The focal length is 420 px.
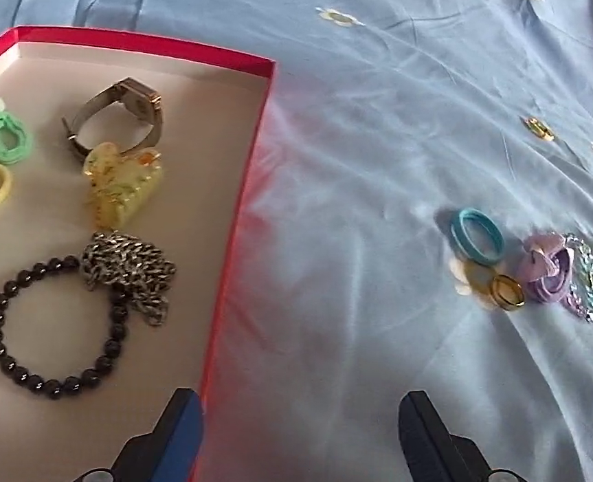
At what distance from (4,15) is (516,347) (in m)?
0.512

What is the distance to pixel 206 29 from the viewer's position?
31.5cm

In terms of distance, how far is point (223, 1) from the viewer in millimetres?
361

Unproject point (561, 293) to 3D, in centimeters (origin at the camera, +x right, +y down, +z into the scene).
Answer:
(15.7, 2.7, 21.4)

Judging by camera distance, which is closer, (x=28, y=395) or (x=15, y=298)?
(x=28, y=395)

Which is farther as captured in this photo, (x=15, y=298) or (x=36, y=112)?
(x=36, y=112)

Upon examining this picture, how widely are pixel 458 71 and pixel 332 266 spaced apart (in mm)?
301

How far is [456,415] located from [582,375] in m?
0.091

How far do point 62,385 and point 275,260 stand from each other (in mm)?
108

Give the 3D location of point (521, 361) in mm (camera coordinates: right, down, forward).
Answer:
(111, 56, 181)

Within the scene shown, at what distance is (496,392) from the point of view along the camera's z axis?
0.165 metres

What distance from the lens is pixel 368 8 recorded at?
412 millimetres

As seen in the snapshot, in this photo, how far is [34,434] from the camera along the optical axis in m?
0.120

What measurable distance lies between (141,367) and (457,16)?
0.514m

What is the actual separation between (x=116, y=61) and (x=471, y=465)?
31.6 centimetres

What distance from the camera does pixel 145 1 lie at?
1.126 ft

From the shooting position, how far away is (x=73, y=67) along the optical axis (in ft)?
0.860

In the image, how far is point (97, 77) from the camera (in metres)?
0.261

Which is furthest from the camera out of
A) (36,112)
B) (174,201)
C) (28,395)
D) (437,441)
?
(36,112)

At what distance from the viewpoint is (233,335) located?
16.5 centimetres

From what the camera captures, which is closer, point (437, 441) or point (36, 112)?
point (437, 441)

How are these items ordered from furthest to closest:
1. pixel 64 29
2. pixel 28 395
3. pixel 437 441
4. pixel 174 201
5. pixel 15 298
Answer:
pixel 64 29
pixel 174 201
pixel 15 298
pixel 28 395
pixel 437 441

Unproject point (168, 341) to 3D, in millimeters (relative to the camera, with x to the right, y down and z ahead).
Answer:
(-50, 39, 158)
